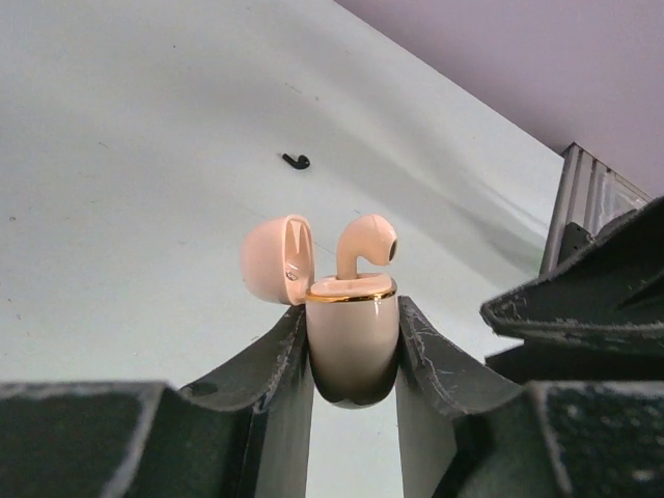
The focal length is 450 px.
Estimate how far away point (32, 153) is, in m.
0.386
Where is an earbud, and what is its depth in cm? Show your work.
Pixel: (367, 239)
Edges: (337, 247), (395, 247)
Size in pixels = 395 - 337 = 58 px
True size ≈ 1.8 cm
Distance from the camera = focal length × true size / size in pixels = 450 × 1.8 / 58 = 14.0 cm
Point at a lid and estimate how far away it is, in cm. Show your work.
Pixel: (276, 249)
Edges: (277, 218), (277, 302)
Size in pixels = 302 - 218 = 84 px
True size ≈ 2.0 cm
Distance from the camera = focal length × true size / size in pixels = 450 × 2.0 / 84 = 10.7 cm
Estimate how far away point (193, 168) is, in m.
0.443
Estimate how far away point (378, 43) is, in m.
0.704
